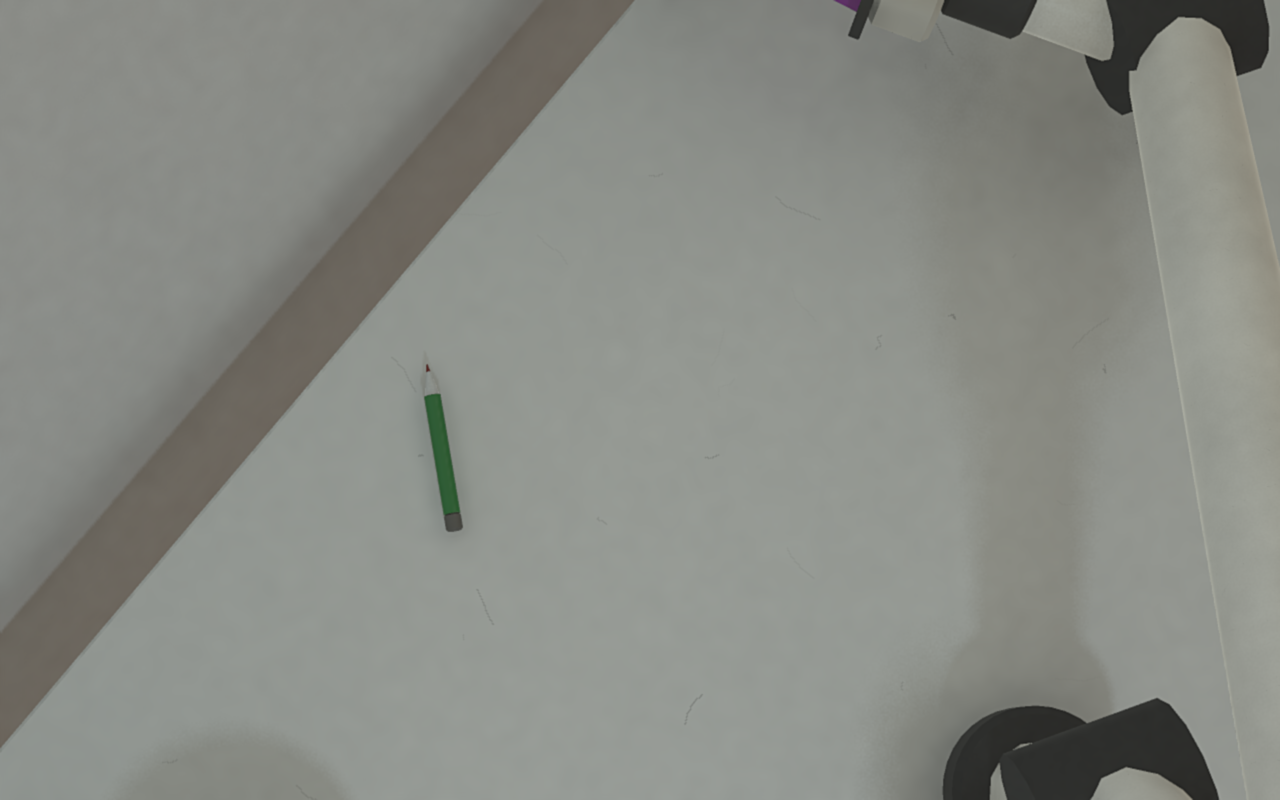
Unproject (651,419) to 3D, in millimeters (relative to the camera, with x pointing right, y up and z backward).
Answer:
(6, -10, -960)

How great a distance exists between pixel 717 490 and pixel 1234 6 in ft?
1.14

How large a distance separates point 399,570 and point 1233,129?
45.7cm

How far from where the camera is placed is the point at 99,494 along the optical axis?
960 millimetres

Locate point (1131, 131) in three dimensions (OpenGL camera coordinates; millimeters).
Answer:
(264, 144, -992)

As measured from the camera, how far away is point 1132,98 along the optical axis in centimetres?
89.1

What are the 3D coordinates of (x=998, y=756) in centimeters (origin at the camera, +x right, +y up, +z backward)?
(17.4, -17.3, -89.5)

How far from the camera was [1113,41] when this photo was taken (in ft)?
2.96

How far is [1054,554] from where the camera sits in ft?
3.11

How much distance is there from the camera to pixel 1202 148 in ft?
2.71

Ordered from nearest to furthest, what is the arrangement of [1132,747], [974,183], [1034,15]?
[1132,747]
[1034,15]
[974,183]

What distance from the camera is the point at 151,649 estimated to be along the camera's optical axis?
935 mm

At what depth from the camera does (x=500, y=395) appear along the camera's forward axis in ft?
3.15

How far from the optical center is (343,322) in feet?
3.71

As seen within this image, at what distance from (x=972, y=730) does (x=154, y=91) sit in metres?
0.49

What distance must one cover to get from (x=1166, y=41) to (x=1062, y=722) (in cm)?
33.1

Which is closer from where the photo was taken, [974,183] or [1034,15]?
[1034,15]

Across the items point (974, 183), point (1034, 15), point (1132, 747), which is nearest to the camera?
point (1132, 747)

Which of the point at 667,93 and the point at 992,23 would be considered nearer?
the point at 992,23

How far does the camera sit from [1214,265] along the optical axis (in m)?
0.78

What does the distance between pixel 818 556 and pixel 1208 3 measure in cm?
33.2

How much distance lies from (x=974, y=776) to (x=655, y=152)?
14.27 inches
